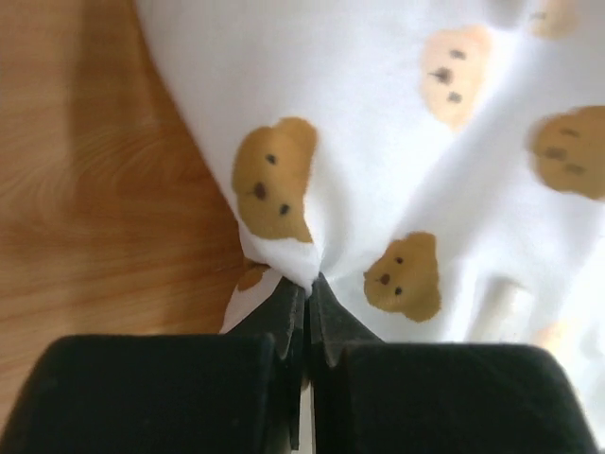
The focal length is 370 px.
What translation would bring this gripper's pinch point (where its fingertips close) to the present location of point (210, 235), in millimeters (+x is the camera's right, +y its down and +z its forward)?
(-53, -16, 53)

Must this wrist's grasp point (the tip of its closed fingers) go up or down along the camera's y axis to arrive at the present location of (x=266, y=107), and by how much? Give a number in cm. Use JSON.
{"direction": "up", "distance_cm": 6.8}

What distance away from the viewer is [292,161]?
0.145m

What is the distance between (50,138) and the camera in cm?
14.2

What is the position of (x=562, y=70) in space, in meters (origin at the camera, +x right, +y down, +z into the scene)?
(0.140, -0.088, 0.200)

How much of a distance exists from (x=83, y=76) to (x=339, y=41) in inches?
4.17

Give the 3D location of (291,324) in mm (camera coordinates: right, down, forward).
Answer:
(-4, 22, 88)

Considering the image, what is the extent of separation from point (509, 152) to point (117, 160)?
192 mm

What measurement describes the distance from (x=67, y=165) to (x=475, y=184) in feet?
0.618

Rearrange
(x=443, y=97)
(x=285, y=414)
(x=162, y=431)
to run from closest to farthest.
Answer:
(x=162, y=431)
(x=285, y=414)
(x=443, y=97)

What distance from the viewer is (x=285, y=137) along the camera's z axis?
0.148 m

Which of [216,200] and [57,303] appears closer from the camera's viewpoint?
[57,303]

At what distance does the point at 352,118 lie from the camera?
161 mm

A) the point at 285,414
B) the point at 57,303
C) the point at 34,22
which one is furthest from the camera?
the point at 57,303

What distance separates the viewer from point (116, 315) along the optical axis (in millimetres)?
176

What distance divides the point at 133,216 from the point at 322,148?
0.093 m

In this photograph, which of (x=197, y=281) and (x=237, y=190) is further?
(x=197, y=281)

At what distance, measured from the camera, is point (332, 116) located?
0.515 ft

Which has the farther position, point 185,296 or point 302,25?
point 185,296

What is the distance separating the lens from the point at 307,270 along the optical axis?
0.129m

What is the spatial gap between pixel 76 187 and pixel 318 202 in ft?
0.331

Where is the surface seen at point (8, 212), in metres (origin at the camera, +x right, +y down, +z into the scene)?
(-0.114, -0.007, 0.138)

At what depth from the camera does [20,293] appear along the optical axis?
0.147 metres

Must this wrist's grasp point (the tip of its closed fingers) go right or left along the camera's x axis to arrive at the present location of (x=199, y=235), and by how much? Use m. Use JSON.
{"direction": "left", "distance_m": 0.057}

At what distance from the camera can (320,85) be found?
0.155 metres

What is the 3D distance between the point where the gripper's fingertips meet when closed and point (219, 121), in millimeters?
73

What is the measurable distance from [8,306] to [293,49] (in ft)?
0.508
